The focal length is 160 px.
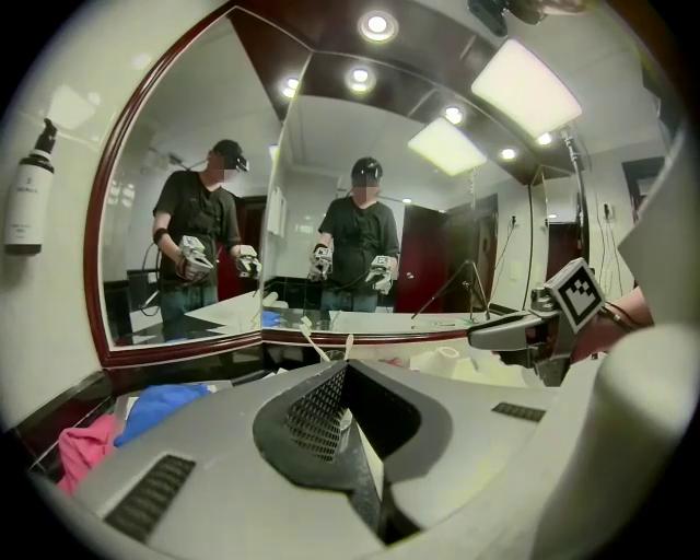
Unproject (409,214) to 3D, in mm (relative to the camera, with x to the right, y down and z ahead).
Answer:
(789, -772, 1888)

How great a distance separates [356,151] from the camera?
4.433ft

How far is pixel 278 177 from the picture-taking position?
4.455 ft

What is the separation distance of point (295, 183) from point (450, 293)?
243.0cm

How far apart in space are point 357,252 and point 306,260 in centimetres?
91.8

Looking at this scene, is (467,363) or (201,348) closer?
(201,348)

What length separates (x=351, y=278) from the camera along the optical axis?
3.563 ft

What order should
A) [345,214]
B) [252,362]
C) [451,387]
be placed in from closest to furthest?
[451,387] < [252,362] < [345,214]

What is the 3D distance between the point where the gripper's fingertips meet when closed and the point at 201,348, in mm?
381

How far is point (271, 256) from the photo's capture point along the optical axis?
1.489m

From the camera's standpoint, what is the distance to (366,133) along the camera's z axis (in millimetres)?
1096

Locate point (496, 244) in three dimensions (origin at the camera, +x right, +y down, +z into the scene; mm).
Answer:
(1466, -321, 1263)

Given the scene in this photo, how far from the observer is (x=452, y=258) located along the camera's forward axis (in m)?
2.019

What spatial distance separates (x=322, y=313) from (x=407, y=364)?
2.151 ft

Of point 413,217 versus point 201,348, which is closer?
point 201,348

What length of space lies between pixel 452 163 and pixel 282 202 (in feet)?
4.443

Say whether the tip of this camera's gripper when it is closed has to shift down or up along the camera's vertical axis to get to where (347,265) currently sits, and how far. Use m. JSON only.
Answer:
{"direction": "up", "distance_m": 0.133}

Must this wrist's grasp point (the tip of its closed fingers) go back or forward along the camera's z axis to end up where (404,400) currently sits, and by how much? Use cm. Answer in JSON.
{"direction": "back", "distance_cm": 5.2}

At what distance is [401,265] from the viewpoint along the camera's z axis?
1918mm

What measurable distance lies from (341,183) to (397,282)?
1.364 meters

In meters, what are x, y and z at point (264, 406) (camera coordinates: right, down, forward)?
(-0.033, 0.052, 0.052)

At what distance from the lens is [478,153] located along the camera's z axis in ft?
2.115

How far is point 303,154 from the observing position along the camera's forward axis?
144.6 cm

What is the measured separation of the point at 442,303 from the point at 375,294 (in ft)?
4.762

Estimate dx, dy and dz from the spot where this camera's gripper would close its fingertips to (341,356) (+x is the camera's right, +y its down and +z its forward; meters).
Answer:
(-0.018, 0.162, 0.314)

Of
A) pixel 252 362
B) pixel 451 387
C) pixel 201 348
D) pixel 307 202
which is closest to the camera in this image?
pixel 451 387

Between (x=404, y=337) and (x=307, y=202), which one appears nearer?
(x=404, y=337)
